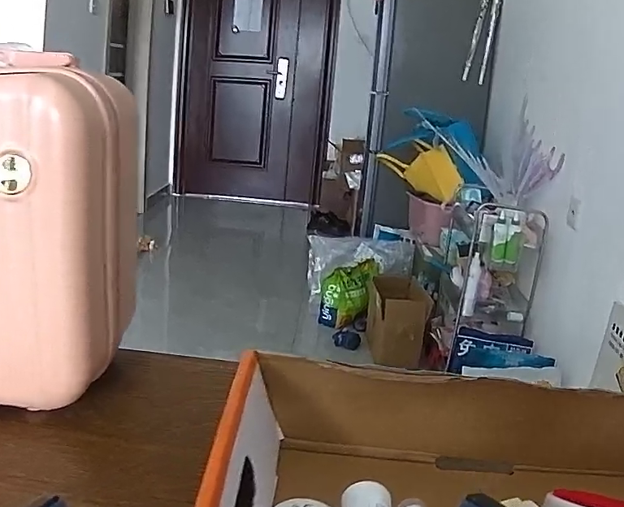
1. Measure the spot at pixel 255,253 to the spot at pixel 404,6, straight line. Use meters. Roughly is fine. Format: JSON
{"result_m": 1.60}
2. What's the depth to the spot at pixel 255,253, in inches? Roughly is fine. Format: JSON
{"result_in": 137}
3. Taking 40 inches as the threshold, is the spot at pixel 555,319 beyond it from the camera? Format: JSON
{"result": true}
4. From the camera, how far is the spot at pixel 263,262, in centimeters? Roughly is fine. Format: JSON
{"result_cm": 335}
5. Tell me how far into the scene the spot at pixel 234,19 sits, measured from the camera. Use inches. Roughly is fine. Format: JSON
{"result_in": 173}
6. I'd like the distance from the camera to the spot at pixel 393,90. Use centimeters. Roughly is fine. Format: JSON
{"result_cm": 285}
